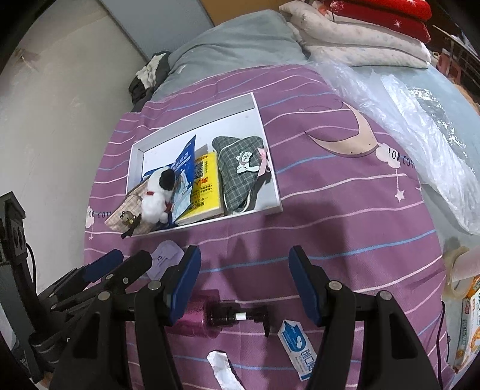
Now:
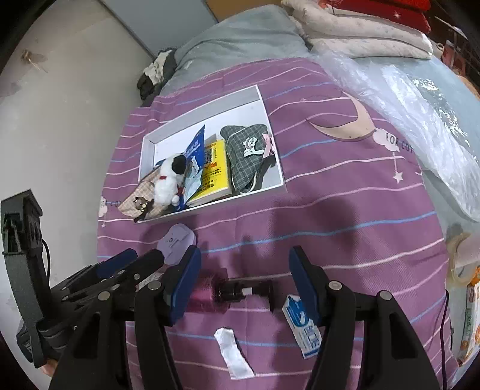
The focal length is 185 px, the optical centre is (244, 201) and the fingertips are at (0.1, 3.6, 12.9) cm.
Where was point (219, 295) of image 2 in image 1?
[211, 319]
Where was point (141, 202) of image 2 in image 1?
[128, 217]
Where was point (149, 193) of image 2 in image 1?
[136, 207]
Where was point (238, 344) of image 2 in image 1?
[232, 367]
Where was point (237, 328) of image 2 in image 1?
[231, 351]
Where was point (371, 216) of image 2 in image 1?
[371, 239]
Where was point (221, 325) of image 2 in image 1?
[214, 348]
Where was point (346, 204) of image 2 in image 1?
[345, 225]
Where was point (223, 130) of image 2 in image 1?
[216, 141]
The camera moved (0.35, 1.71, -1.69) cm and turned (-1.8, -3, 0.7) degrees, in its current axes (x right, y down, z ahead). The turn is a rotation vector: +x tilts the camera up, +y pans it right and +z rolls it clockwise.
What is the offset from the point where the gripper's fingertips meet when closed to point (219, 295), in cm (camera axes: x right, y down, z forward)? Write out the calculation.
Match in image 1: (211, 319)
Lens distortion: too large to triangulate
Depth: about 19.3 cm
Right of the camera: about -2.9 cm
Down from the camera: about 10.9 cm
From the fingertips = (right, down, depth) - fingertips = (-2.9, 10.9, 19.3) - (0.1, 3.6, 12.9) = (-3.0, 7.3, 6.4) cm
Would the fingertips close on that exact spot? no
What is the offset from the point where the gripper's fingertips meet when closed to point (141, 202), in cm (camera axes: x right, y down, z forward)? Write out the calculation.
Match in image 1: (128, 217)
Lens distortion: too large to triangulate
Depth: about 27.2 cm
Right of the camera: about -17.1 cm
Down from the camera: about 0.1 cm
From the fingertips = (right, down, depth) - fingertips = (-17.1, 0.1, 27.2) - (0.1, 3.6, 12.9) = (-17.2, -3.5, 14.3) cm
Would the fingertips close on that exact spot? no
